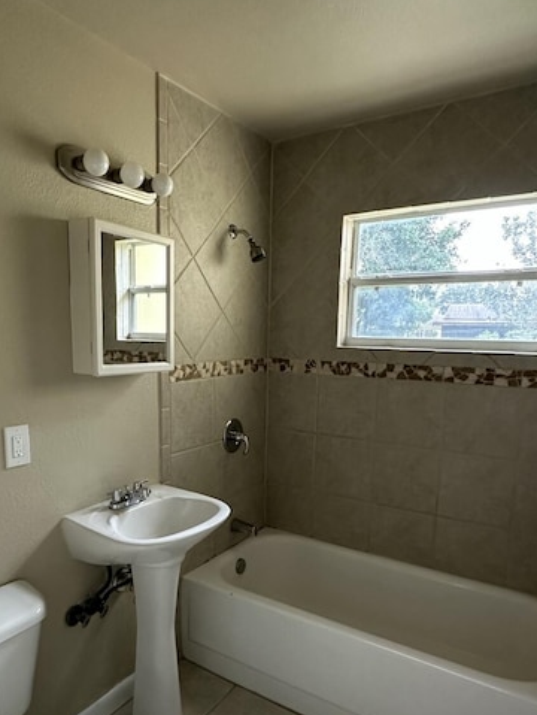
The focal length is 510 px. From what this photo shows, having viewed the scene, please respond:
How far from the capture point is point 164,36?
5.94 feet

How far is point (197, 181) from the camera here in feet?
7.37

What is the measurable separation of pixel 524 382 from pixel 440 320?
1.51ft

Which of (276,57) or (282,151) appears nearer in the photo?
(276,57)

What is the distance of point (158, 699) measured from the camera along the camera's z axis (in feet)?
5.57

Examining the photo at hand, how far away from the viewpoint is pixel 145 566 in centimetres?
166

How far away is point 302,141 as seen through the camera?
267cm

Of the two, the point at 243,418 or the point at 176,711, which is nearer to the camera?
the point at 176,711

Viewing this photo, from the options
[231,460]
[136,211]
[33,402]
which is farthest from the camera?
[231,460]

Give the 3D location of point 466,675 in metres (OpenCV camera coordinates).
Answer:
(0.64, 1.04, 1.58)

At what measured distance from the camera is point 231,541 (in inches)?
99.1

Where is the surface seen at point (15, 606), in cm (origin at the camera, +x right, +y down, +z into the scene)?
(-73, 72, 133)

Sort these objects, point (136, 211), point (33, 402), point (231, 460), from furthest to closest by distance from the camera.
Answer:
point (231, 460), point (136, 211), point (33, 402)

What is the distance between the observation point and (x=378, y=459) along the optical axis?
2.48 metres

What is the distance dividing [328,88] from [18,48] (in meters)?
1.18

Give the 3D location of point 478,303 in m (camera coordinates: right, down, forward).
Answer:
(0.92, -0.21, 2.39)

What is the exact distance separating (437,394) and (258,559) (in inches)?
46.8

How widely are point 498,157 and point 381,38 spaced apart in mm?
723

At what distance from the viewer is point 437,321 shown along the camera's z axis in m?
2.46

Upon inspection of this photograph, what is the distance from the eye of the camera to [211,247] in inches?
91.8

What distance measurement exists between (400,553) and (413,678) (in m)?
0.82

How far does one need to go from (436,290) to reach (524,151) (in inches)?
24.3
